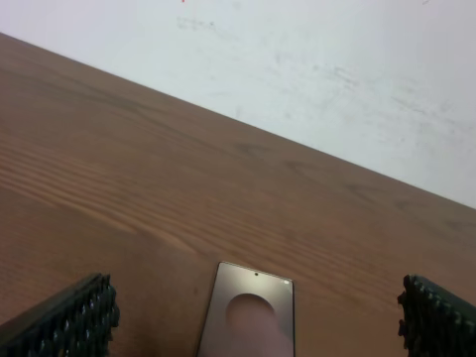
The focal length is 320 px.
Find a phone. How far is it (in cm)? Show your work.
Position in the image: (249, 322)
Edges: (207, 309), (294, 309)
Span in the image = 294 - 207 = 87 px
Actual span ≈ 8.0 cm
Depth = focal length * actual span / span in the image = 320 * 8.0 / 87 = 29.4 cm
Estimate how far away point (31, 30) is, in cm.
55.7
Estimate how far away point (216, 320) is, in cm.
26.4
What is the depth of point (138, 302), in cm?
25.3
